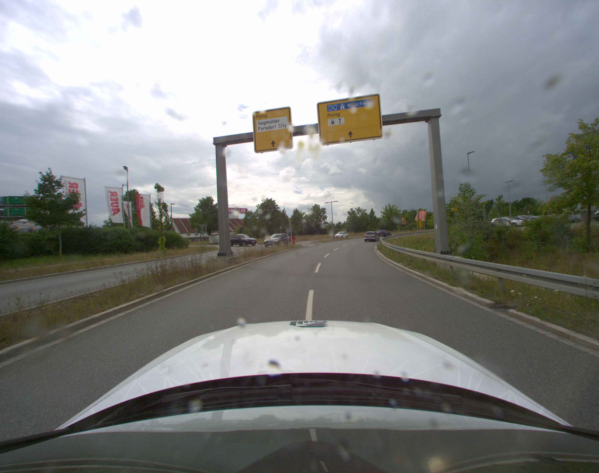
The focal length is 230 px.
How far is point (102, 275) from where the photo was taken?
989cm

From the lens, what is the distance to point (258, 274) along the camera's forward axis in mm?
8980

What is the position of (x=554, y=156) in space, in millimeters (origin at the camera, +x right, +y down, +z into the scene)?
(11014, -3417, 9540)

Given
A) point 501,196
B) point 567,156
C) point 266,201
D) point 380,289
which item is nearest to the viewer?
point 380,289

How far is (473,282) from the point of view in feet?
20.1

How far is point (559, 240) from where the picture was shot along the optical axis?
11.3m

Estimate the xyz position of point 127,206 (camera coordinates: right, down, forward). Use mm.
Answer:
(-24525, -4193, 33401)

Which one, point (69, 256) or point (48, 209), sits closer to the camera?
point (48, 209)

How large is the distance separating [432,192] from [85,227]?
88.7 ft

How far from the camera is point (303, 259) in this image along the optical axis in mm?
14036

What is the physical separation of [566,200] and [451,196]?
12319 mm

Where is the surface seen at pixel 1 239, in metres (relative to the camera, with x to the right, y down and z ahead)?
(-17.69, 0.18, 14.13)

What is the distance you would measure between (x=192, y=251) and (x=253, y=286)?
1588 centimetres

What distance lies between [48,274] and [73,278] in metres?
1.35

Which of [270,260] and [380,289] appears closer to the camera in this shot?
[380,289]

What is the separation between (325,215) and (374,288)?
65609 millimetres

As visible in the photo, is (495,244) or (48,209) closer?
(495,244)

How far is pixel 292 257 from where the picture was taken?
48.7 ft

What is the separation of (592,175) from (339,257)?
11.3m

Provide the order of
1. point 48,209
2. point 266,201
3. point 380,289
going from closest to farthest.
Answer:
point 380,289
point 48,209
point 266,201

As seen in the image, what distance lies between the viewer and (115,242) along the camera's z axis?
2129cm

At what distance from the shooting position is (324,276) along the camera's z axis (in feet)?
27.5

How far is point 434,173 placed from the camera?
10.5m
